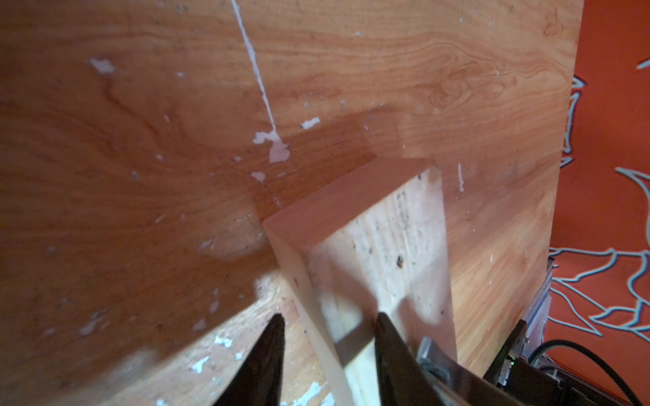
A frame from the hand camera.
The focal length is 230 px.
Q: In this wrist-cam shot, is the wood block @ (386, 245) on the left or the right side of the fingers?
A: Right.
Q: Compute the depth of the wood block @ (386, 245) in camera coordinates.
A: 9.2 centimetres.
Q: vertical offset, wrist-cam image, gripper line to the wood block @ (386, 245)
A: Up 3.0 centimetres.
